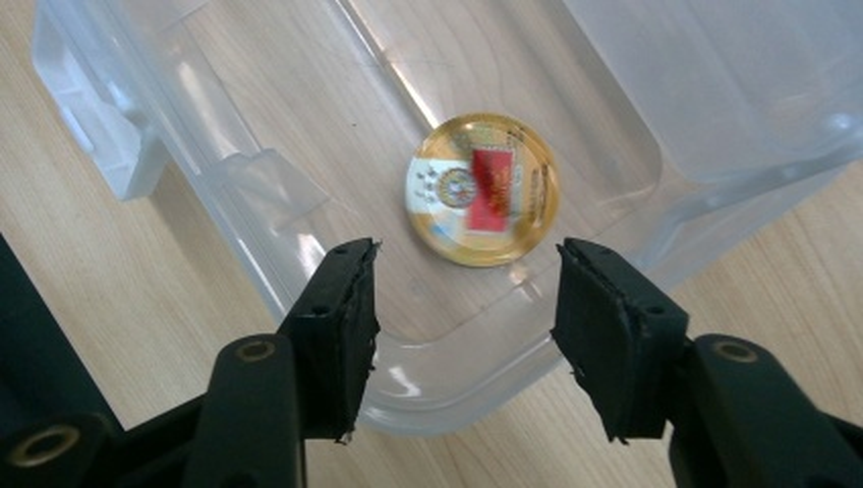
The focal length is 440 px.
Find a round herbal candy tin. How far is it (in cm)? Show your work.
Position in the image: (481, 192)
Opposite edges: (481, 114), (481, 265)
Size in pixels = 265 − 114 = 151 px
Actual size ≈ 7.3 cm
Distance from the camera = focal length × actual size ÷ size in pixels = 440 × 7.3 ÷ 151 = 21.3 cm
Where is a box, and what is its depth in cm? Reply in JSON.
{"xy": [691, 98], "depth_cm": 23.4}
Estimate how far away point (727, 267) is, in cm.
23.0
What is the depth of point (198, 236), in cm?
22.4
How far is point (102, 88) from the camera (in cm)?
12.7
